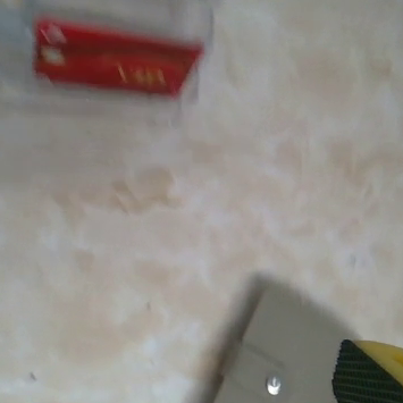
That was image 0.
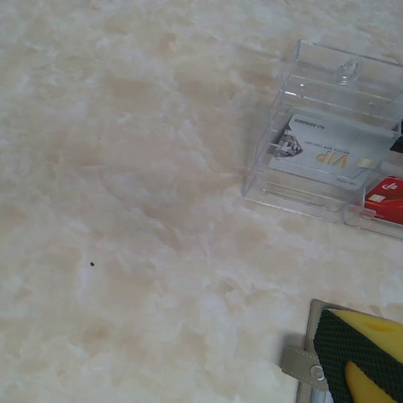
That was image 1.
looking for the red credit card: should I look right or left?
right
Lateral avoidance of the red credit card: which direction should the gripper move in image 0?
right
